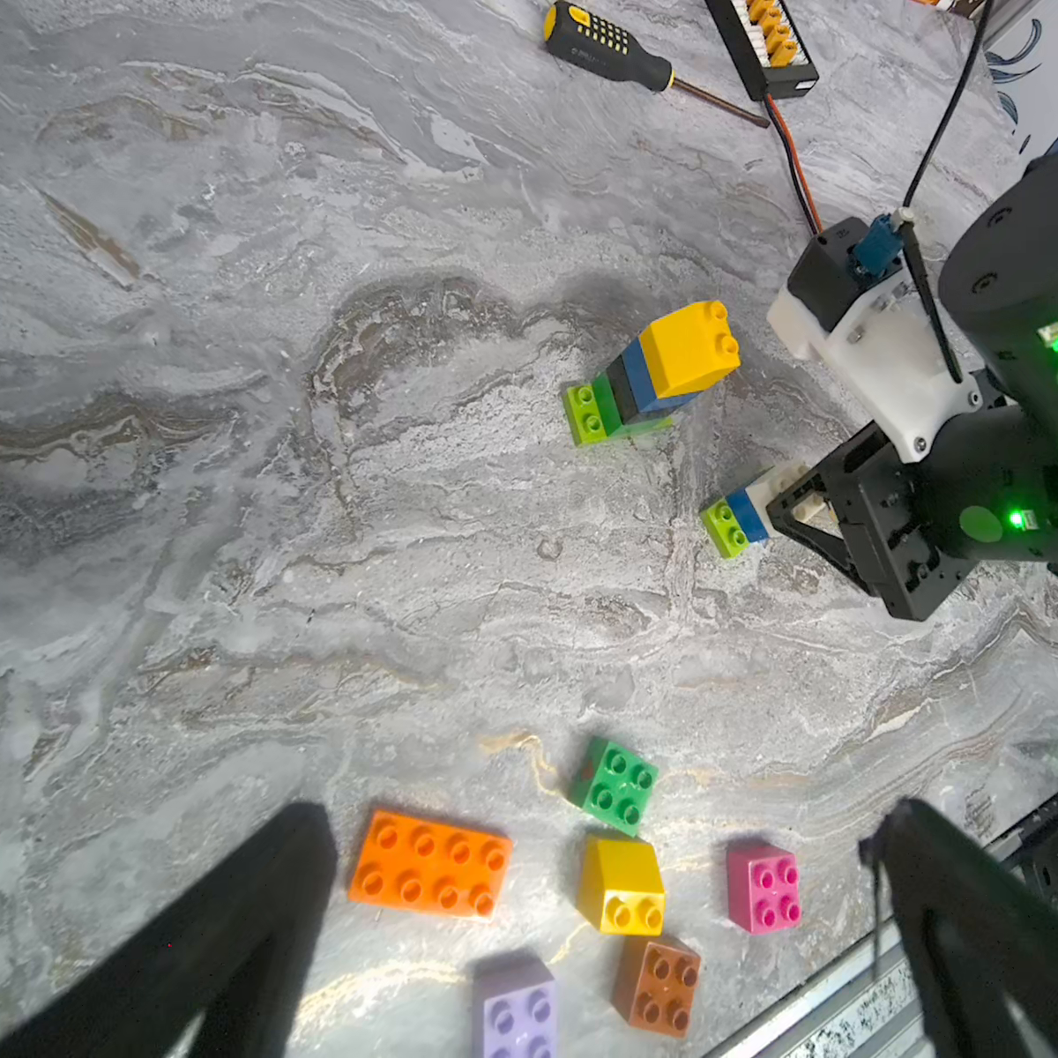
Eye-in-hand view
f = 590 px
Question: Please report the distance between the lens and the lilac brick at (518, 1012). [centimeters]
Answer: 24.7 centimeters

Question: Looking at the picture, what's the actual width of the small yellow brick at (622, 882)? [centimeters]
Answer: 4.0 centimeters

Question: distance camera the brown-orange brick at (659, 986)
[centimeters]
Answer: 27.5 centimeters

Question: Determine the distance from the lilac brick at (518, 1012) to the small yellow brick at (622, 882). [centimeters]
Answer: 6.2 centimeters

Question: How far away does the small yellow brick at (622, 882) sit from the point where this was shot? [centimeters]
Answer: 27.1 centimeters

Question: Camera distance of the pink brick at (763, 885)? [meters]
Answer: 0.305 meters

